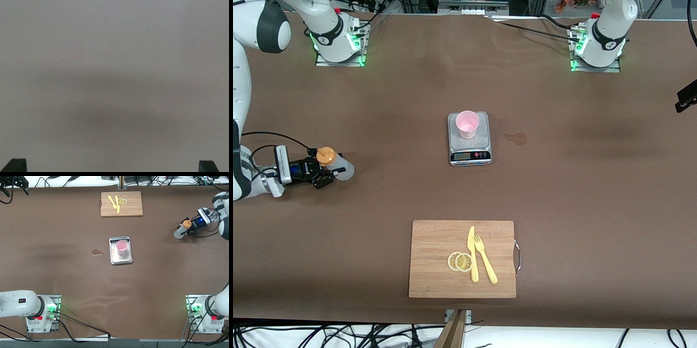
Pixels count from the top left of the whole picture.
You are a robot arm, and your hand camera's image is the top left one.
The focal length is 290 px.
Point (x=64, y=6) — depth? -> 56.4 centimetres
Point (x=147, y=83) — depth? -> 59.5 centimetres
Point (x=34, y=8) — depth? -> 56.9 centimetres
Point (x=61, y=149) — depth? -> 64.7 centimetres
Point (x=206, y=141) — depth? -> 62.1 centimetres
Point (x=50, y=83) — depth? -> 60.8 centimetres
